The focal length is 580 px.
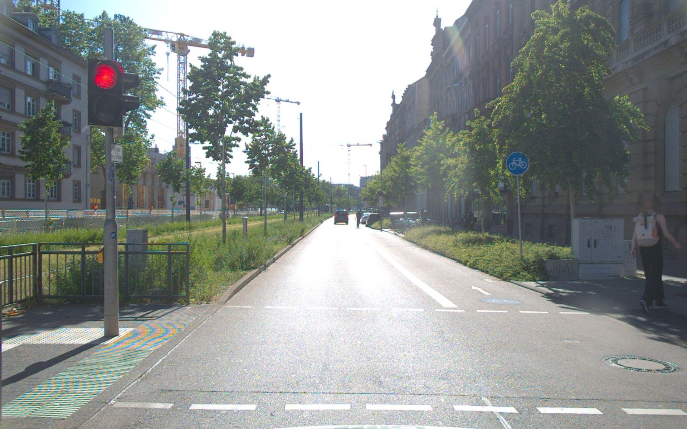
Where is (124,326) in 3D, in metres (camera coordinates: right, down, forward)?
(-2.91, 1.43, 7.48)

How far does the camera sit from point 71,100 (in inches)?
2039

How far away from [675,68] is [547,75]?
4765 mm

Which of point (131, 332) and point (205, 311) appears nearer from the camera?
point (131, 332)

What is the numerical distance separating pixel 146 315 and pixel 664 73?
17.6 metres

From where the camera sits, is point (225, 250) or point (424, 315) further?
point (225, 250)

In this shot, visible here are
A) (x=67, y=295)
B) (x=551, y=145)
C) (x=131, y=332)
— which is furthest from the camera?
(x=551, y=145)

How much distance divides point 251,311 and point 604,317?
5.52 meters

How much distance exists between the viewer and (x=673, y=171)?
19.1 meters

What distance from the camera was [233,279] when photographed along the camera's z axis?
12.2 m

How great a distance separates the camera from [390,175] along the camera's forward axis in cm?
5716

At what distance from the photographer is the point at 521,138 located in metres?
15.7

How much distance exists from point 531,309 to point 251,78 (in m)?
10.0

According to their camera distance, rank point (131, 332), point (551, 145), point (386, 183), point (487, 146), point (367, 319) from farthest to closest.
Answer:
point (386, 183) > point (487, 146) > point (551, 145) > point (367, 319) > point (131, 332)

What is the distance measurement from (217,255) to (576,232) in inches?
361

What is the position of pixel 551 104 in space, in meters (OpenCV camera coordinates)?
(5.24, -2.63, 14.97)

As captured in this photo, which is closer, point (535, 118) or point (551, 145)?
point (551, 145)

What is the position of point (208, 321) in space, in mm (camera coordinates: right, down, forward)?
(-1944, 1462, 7984)

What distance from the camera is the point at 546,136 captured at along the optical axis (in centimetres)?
1538

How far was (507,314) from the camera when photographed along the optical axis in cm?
903

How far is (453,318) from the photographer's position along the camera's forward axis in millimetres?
8751

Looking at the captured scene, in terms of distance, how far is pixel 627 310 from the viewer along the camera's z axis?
9605 mm

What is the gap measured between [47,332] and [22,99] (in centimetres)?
4492
